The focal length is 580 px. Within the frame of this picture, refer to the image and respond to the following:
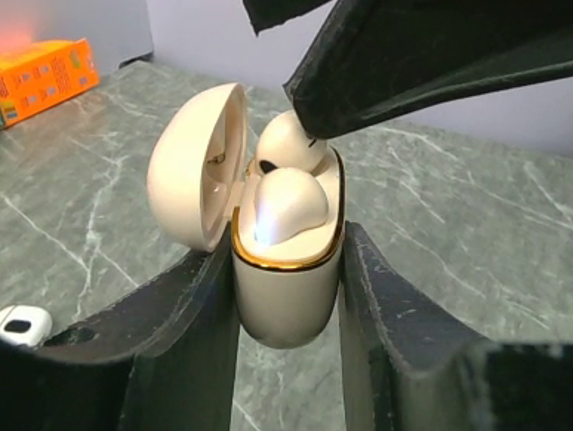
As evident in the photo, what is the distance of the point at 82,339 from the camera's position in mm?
77

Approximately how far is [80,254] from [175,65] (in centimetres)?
50.5

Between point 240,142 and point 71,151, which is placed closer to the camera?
point 240,142

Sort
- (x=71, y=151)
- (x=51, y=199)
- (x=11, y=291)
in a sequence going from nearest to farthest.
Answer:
(x=11, y=291), (x=51, y=199), (x=71, y=151)

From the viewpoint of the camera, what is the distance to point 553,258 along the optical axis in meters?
0.524

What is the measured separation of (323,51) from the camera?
11.4 cm

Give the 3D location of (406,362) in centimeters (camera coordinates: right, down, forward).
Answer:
(1.4, 1.6, 6.6)

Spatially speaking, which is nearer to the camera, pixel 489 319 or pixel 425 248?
pixel 489 319

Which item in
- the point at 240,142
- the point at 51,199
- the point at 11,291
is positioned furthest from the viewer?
the point at 51,199

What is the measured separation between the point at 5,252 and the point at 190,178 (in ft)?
1.666

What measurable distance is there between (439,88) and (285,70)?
0.761 meters

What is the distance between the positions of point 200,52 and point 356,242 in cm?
85.4

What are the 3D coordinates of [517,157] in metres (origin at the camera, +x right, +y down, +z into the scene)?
(0.273, -0.068, 0.668)

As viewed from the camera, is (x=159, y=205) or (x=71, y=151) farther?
(x=71, y=151)

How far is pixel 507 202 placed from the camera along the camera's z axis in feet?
1.956

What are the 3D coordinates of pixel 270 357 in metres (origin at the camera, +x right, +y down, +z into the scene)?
(-0.012, 0.105, 0.445)

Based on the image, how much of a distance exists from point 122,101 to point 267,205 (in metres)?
0.749

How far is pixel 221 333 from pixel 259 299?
0.034 feet

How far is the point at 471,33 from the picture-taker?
0.376ft

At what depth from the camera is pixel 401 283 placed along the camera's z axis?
0.103 meters

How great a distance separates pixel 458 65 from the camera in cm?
11.9

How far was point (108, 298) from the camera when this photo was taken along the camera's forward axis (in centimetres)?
50.1

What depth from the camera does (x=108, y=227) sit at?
1.898 ft
